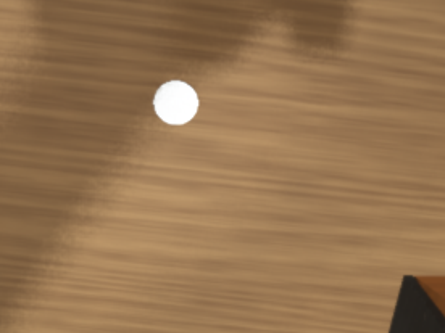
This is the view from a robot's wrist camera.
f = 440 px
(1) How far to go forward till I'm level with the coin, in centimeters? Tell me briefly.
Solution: The coin: 17.7 centimetres.
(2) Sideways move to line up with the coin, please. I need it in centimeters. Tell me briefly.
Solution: Estimate: 0.8 centimetres right.
